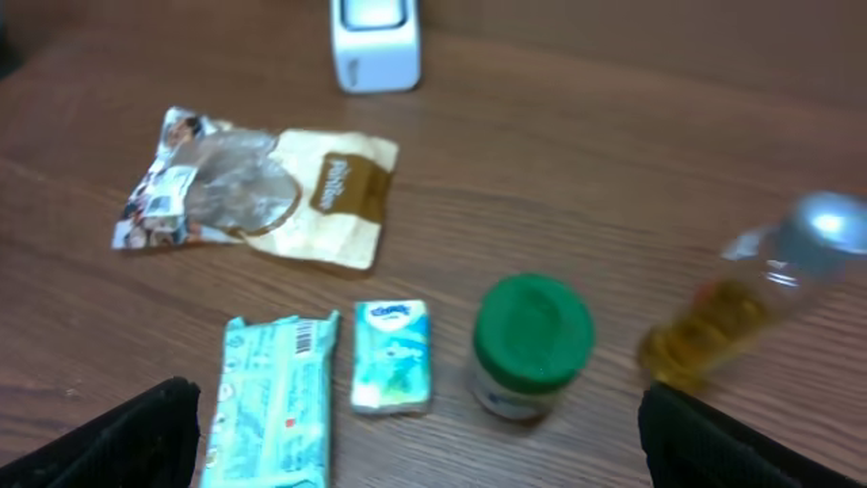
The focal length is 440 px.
1. A person facing toward the camera: which side of the green packet located at <268, 438> is the green-lidded jar on for them, right or left?
Left
2. For someone opposite the camera, to bring the green packet located at <268, 438> closer to the green-lidded jar, should I say move it to your left or right?
Left
3. Plotting raw top-origin pixel (x, y) centers on a standard y-up chart, which point sits nearer the chart's top, the green packet located at <268, 438> or the green-lidded jar?
The green packet
